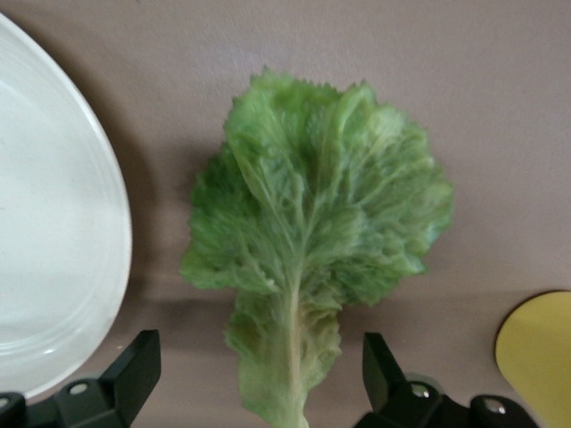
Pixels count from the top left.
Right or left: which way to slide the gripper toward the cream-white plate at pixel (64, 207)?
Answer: left
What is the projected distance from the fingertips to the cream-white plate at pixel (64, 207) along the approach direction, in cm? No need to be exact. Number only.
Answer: 1
